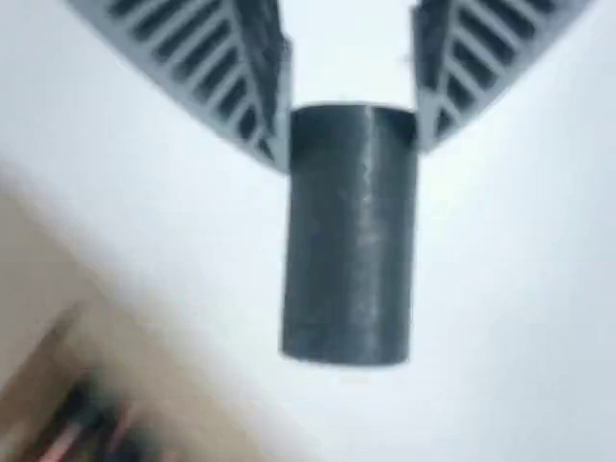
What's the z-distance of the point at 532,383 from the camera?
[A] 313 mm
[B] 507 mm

[A] 313 mm

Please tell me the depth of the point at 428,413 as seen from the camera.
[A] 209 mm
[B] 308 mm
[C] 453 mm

[B] 308 mm

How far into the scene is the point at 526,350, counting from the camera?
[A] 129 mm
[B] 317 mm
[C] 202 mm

[B] 317 mm

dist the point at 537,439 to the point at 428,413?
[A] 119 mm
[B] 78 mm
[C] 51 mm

[B] 78 mm

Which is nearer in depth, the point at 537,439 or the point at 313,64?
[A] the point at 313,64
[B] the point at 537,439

[B] the point at 537,439

